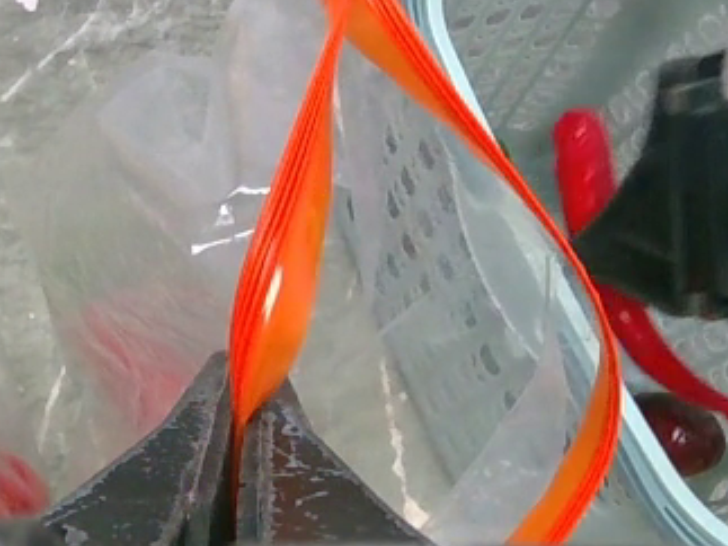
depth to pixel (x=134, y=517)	0.088 metres
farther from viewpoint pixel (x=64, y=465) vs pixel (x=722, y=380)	pixel (x=722, y=380)
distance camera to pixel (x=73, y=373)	0.407 metres
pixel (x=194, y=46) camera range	0.510 metres
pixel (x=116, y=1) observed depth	0.504 metres
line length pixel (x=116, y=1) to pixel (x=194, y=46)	0.053 metres
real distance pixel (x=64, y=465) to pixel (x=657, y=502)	0.249 metres
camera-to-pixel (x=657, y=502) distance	0.288 metres
